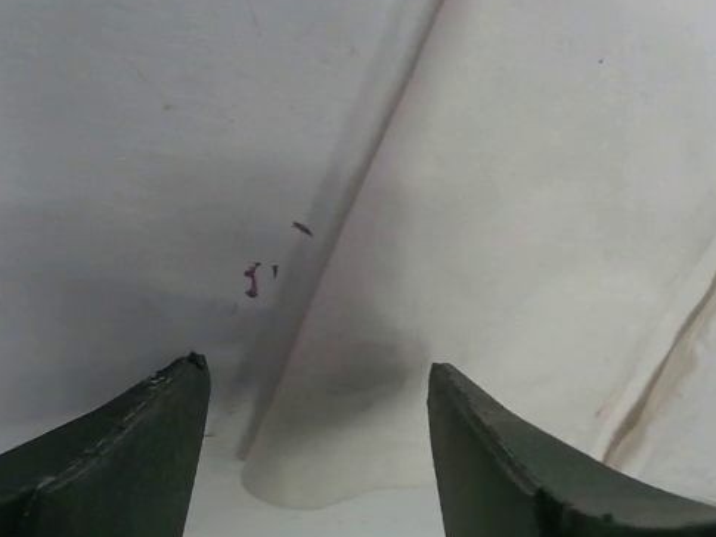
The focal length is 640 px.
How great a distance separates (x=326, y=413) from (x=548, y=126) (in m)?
0.092

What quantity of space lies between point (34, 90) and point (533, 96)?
0.106 metres

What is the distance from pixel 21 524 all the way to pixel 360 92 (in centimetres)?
10.1

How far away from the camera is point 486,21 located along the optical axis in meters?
0.138

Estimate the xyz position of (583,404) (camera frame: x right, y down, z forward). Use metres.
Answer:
(0.076, 0.046, 0.216)

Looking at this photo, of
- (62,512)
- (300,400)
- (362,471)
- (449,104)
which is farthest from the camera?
(362,471)

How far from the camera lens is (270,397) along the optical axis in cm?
16.1

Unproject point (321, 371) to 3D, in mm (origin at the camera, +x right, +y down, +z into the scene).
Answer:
(-10, 27, 164)

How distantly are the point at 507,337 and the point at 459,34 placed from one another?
86mm

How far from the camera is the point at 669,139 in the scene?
0.174 metres

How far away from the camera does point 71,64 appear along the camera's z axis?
0.362ft

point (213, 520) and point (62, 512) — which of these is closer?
point (62, 512)

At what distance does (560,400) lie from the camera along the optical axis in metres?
0.210

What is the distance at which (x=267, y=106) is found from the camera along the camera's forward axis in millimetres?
128

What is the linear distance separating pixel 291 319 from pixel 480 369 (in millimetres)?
64

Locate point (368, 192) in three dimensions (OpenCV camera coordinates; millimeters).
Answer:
(2, -17, 145)

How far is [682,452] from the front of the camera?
260 millimetres

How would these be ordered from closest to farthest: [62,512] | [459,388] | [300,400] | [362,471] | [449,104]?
1. [62,512]
2. [459,388]
3. [449,104]
4. [300,400]
5. [362,471]

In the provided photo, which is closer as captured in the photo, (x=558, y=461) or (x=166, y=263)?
(x=558, y=461)

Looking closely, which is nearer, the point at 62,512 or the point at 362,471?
the point at 62,512

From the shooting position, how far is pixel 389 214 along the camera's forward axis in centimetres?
15.0

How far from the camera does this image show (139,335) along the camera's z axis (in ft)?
0.455
